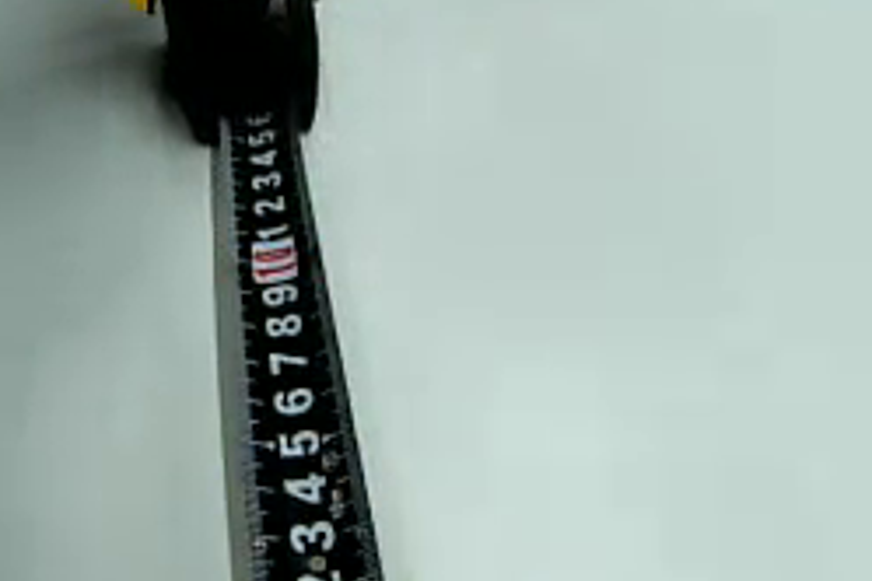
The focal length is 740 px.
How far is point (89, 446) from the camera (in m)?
0.160
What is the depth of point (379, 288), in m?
0.185
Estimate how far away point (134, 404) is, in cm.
16.7
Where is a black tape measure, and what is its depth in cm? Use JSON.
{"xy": [313, 551], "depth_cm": 12.9}
